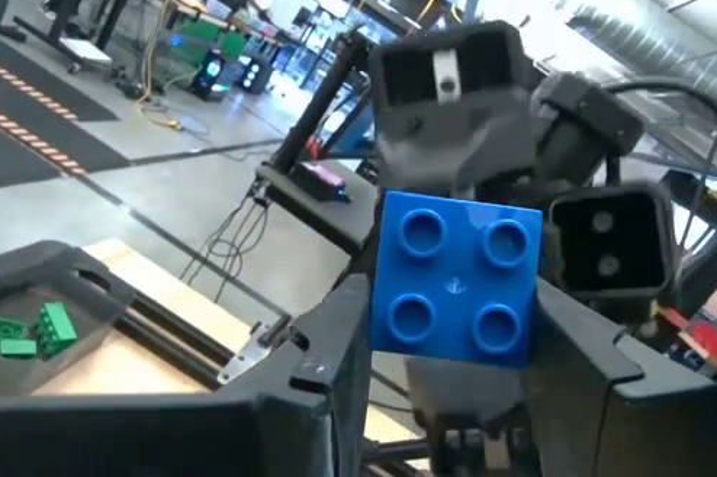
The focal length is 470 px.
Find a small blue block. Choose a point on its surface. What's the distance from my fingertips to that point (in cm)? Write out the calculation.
Where the fingertips would meet: at (439, 303), depth ≈ 11.0 cm
Small blue block: at (455, 287), depth ≈ 9.3 cm
Forward = object depth − fingertip depth = 9.3 − 11.0 = -1.7 cm
Right of the fingertips ≈ 0.2 cm
Down from the fingertips ≈ -0.6 cm
Straight-line distance = √(forward² + right² + down²) = √((-1.7)² + 0.2² + (-0.6)²) = 1.8 cm
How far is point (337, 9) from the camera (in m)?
4.85
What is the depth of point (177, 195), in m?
3.09
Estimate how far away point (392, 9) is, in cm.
476.6
